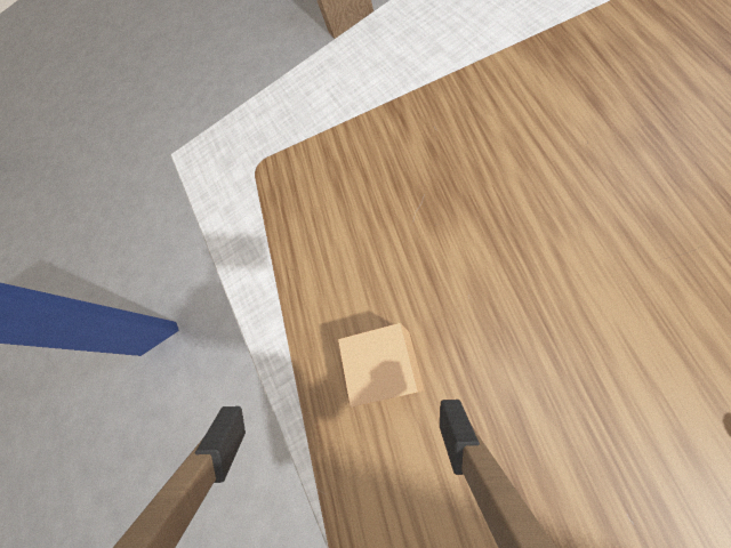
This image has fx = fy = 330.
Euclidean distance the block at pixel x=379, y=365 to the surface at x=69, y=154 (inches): 101.1
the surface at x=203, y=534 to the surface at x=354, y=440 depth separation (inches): 33.8
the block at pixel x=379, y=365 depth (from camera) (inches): 7.4
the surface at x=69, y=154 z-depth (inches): 75.9
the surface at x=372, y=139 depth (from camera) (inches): 11.4
